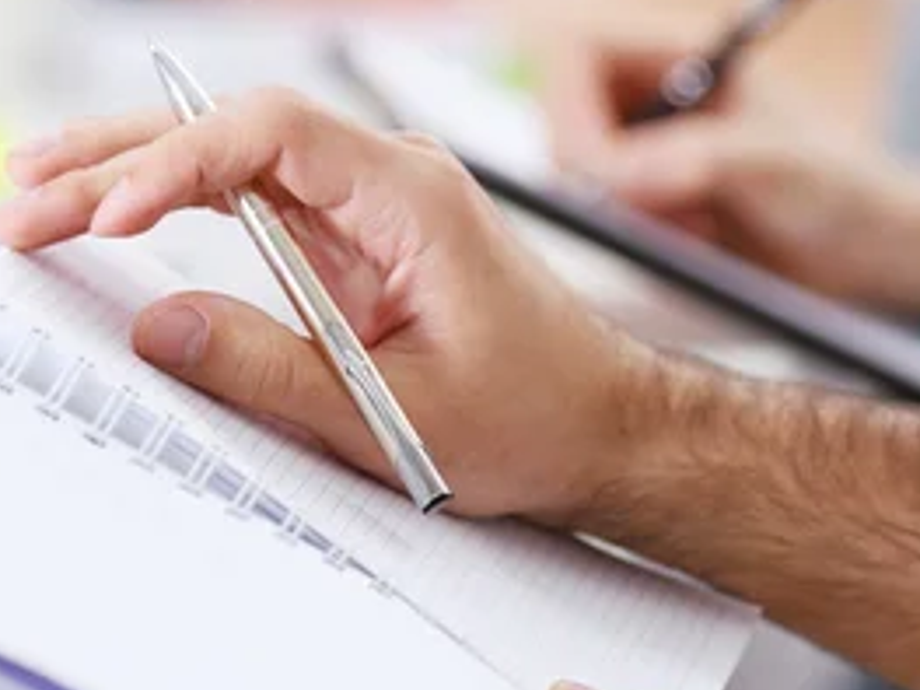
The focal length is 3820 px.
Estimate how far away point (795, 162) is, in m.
1.376
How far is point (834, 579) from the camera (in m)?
0.958
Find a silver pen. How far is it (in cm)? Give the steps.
Location: (316, 309)
Endpoints: (152, 47), (439, 506)
Size in pixels = √((439 − 152)² + (506 − 47)²) = 541 px
Physical size ≈ 12.3 cm
Depth = focal length × physical size / size in pixels = 3820 × 12.3 / 541 = 86.9 cm
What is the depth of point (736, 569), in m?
0.945
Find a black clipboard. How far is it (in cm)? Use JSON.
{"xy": [722, 278], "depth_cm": 121.1}
